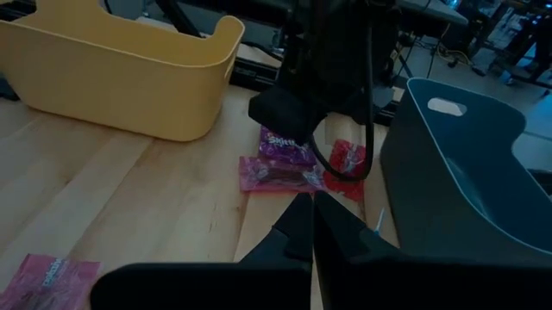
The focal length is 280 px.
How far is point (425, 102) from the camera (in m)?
0.418
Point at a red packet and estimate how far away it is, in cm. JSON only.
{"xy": [53, 281], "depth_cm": 21.6}
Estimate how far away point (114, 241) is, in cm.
25.2
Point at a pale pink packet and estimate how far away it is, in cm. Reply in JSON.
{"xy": [267, 175], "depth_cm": 35.0}
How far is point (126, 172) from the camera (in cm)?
30.9
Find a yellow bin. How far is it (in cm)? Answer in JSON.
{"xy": [98, 68], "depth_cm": 28.1}
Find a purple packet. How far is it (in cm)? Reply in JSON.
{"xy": [279, 147], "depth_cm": 38.8}
